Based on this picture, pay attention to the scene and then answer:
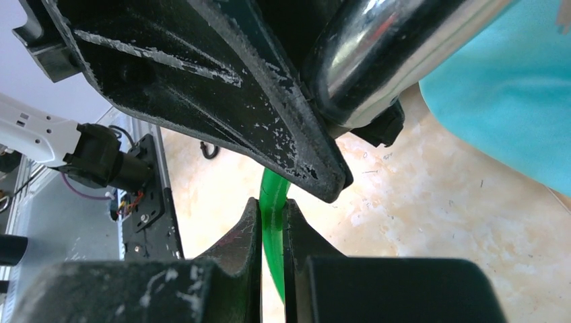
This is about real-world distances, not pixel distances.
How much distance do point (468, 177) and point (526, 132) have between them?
7.0 centimetres

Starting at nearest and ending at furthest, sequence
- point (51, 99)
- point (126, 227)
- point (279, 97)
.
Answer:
1. point (279, 97)
2. point (126, 227)
3. point (51, 99)

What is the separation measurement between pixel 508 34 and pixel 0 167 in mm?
1470

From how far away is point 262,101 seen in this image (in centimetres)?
6.4

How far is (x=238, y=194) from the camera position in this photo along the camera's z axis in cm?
41.2

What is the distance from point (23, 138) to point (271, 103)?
0.448 m

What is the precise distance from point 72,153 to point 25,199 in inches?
23.63

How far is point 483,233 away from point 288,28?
25.8 centimetres

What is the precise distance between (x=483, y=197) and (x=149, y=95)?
0.924ft

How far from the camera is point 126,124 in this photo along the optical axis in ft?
2.174

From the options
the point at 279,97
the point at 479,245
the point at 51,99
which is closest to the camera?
the point at 279,97

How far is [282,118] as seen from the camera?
64mm

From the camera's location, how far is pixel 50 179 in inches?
30.31

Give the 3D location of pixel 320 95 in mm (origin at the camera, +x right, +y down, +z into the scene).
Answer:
(7, -14, 61)

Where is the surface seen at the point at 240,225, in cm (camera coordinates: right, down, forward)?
(-1.6, 2.2, 10.4)

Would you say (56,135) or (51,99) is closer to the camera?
(56,135)

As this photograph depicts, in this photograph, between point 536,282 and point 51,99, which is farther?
point 51,99

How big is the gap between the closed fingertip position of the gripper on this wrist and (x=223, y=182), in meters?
0.300

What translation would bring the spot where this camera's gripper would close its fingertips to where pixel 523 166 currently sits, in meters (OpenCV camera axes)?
(0.175, -0.018, 0.058)

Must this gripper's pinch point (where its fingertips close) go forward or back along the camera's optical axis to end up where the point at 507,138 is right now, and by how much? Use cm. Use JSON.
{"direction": "forward", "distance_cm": 6.8}

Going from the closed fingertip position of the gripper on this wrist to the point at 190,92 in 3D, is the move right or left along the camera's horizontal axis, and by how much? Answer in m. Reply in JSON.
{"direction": "left", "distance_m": 0.023}

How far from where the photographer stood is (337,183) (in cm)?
6.8

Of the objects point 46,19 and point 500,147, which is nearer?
point 46,19

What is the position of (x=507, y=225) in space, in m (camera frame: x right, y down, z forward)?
(0.187, 0.052, 0.242)

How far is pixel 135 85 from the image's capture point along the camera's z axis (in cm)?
9.0

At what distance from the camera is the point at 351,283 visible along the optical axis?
0.107ft

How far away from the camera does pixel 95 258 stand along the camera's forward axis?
1.720 ft
